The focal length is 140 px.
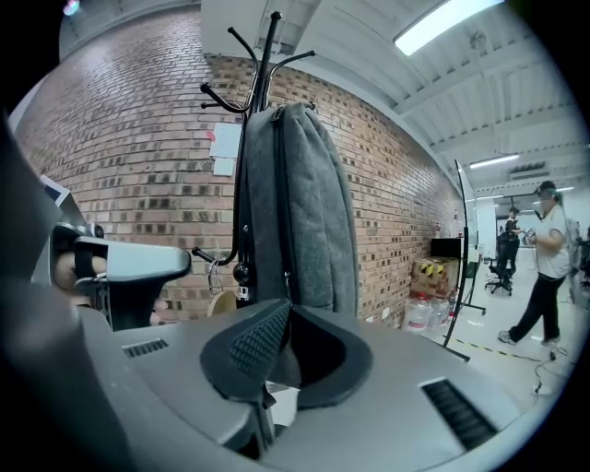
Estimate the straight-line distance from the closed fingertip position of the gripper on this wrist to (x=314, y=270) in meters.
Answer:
0.03

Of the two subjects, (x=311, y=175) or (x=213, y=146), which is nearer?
(x=311, y=175)

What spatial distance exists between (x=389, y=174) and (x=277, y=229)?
132.9 cm

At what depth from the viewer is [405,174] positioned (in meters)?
1.13

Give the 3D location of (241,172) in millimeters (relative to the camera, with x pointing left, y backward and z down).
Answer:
(99, -241, -115)

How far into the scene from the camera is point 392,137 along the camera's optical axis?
1087mm

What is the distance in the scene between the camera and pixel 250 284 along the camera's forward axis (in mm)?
131

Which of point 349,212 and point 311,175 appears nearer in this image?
point 311,175

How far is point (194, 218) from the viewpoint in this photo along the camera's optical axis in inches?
20.66

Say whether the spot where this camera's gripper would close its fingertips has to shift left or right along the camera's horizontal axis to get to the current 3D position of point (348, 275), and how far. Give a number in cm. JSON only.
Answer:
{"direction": "right", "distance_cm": 5.6}

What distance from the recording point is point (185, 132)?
1.606 feet

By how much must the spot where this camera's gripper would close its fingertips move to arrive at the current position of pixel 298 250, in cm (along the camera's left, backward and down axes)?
(-1.0, 0.0, -4.0)

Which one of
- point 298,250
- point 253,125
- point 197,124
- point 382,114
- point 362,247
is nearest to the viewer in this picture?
point 298,250

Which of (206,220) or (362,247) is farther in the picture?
(362,247)

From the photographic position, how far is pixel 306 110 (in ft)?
0.40

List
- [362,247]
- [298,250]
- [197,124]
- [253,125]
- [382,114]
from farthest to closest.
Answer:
[382,114] > [362,247] > [197,124] > [253,125] > [298,250]

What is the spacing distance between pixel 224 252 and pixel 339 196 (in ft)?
1.88

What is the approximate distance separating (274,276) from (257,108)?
33.7 centimetres

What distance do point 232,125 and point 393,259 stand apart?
1.44 meters

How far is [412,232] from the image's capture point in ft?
3.78

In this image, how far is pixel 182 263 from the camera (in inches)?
4.02

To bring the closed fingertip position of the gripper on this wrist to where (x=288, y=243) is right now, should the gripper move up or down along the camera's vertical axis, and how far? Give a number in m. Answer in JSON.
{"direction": "up", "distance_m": 0.045}

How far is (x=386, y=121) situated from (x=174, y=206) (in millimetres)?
1949

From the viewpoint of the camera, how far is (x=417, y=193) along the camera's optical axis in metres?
1.22

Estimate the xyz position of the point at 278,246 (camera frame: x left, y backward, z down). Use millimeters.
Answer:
(12, -114, 11)

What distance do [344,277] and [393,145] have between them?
64.26 inches

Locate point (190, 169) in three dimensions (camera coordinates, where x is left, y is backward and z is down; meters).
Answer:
(0.467, -0.512, -0.291)
